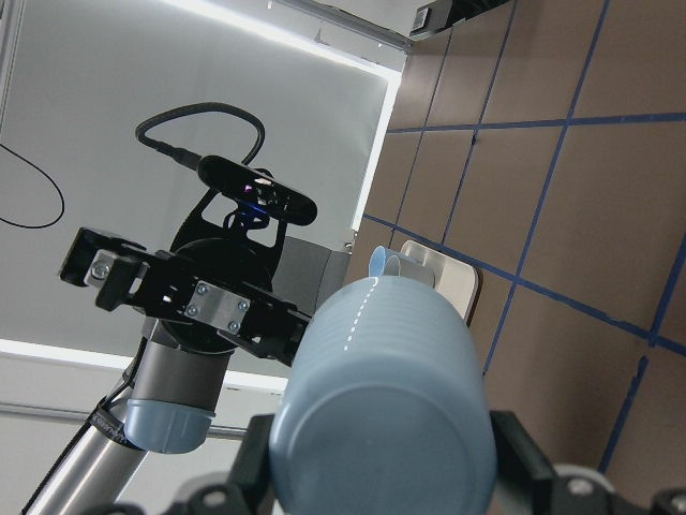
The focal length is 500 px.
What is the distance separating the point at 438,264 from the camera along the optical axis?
95.8 cm

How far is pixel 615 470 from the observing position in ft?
1.742

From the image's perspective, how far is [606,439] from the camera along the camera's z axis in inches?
21.65

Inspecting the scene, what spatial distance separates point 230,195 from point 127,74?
180.6 centimetres

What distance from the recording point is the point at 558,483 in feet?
0.362

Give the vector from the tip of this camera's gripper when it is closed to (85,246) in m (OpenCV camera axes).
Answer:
(-0.140, -0.064, 0.083)

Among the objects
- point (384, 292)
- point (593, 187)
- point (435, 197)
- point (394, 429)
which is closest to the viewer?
point (394, 429)

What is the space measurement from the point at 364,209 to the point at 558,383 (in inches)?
34.24

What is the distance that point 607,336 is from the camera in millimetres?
576

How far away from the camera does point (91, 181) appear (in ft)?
6.234

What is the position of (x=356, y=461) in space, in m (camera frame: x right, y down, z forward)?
(0.002, 0.052, 0.125)

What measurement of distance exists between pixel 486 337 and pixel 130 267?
0.641 meters

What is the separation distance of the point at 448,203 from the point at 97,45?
1.535 m

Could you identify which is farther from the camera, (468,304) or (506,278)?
(468,304)

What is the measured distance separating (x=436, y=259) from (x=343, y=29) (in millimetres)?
737

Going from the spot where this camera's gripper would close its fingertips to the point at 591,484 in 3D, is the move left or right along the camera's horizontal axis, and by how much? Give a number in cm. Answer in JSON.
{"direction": "right", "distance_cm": 4.2}

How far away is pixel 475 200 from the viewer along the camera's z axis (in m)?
0.896

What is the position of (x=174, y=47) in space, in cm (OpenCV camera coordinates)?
(-66.2, -78.2, 187.3)

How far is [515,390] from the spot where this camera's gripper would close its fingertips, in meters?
0.599

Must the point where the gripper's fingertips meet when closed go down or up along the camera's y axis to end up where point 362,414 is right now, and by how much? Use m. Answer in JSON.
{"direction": "up", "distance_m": 0.020}

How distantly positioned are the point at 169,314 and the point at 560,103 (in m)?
0.675

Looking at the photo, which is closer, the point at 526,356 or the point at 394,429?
the point at 394,429

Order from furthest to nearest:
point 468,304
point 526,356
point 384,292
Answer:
point 468,304 > point 526,356 > point 384,292

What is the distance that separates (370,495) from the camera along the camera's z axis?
0.126 metres

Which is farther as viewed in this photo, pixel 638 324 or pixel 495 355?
pixel 495 355

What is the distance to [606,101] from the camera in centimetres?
65.4

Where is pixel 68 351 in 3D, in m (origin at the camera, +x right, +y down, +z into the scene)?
(-1.162, 0.401, 2.043)
